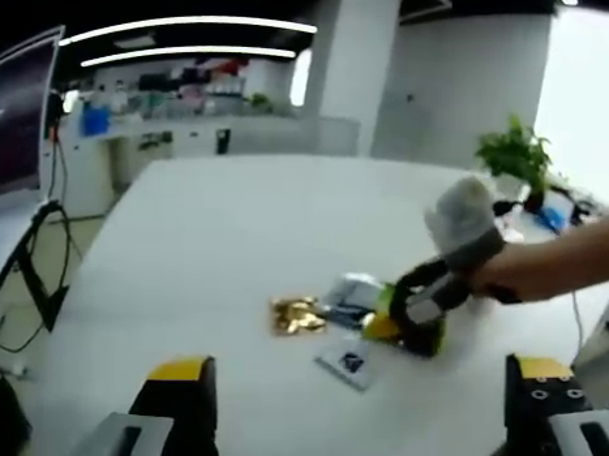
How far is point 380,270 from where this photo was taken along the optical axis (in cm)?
42.8

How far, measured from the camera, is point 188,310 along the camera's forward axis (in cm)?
31.3

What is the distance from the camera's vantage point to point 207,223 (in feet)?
1.735

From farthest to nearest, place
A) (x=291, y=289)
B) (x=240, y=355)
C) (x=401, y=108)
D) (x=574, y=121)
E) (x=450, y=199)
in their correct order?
1. (x=401, y=108)
2. (x=574, y=121)
3. (x=291, y=289)
4. (x=240, y=355)
5. (x=450, y=199)

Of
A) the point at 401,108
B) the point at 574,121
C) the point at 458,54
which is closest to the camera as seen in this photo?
the point at 574,121

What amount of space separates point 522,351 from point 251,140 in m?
1.305

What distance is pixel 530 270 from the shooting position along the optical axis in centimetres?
18.9

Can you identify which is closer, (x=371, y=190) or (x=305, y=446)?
(x=305, y=446)

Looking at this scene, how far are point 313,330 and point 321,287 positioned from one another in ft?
0.276

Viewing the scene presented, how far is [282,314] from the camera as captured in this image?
0.324 meters

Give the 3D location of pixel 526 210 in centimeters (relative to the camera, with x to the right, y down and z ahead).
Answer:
(90.3, -8.6, 87.3)

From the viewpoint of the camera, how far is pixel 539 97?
5.083 feet

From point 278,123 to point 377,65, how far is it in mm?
1900

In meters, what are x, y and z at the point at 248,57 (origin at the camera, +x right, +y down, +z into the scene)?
(-1.165, -3.130, 4.382)

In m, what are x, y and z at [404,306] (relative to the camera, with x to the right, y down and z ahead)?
(0.109, 0.087, 0.281)

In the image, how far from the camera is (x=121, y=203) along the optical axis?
593 millimetres

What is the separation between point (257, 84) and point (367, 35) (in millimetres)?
2867

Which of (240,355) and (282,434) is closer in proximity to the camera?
(282,434)

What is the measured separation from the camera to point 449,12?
2153 mm

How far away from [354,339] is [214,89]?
5207 millimetres

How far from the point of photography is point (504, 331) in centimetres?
29.4

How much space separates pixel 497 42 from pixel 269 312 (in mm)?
3070
